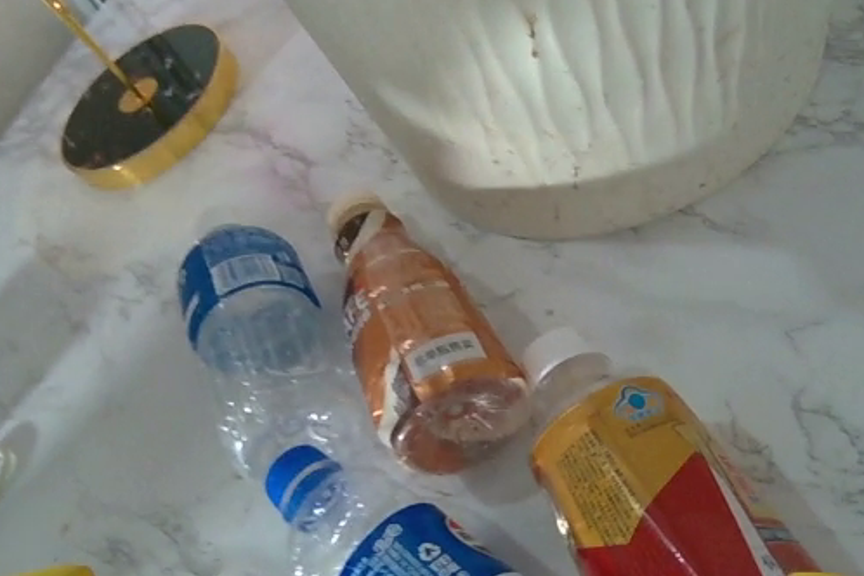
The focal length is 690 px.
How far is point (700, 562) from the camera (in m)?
0.182
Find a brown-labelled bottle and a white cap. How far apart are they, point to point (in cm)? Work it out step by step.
Brown-labelled bottle: at (445, 387), depth ≈ 24.1 cm
White cap: at (561, 344), depth ≈ 24.9 cm
Gap across the image ≈ 4.5 cm
Depth gap = 24.9 - 24.1 = 0.8 cm
Straight-line distance = sqrt(gap across the image^2 + depth gap^2) = sqrt(4.5^2 + 0.8^2) = 4.6 cm
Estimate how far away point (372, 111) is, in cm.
30.1
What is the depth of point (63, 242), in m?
0.504
